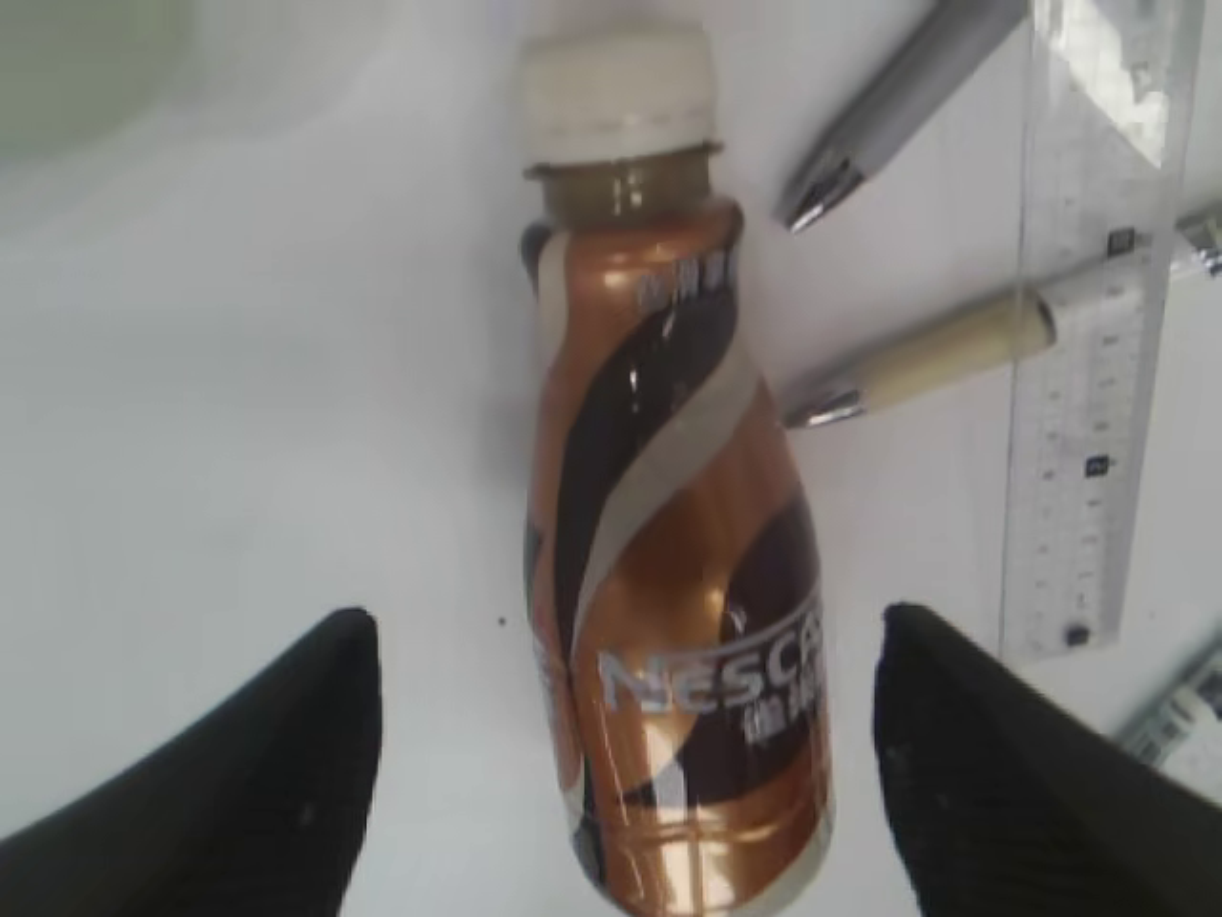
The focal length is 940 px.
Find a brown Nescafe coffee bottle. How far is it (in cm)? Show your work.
Position in the image: (676, 612)
Endpoints: (533, 480), (793, 465)
Apparent size = √((793 - 533)² + (480 - 465)²) = 260 px
Actual size ≈ 4.6 cm
Depth = focal length · actual size / apparent size = 940 · 4.6 / 260 = 16.6 cm
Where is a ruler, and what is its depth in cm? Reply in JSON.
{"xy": [1114, 62], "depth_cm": 17.2}
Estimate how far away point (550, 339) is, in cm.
15.8
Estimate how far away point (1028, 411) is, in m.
0.201
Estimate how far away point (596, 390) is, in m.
0.153
